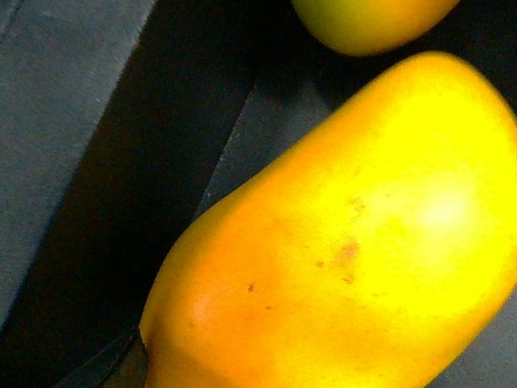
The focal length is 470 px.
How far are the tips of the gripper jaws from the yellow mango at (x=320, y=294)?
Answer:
0.8 in.
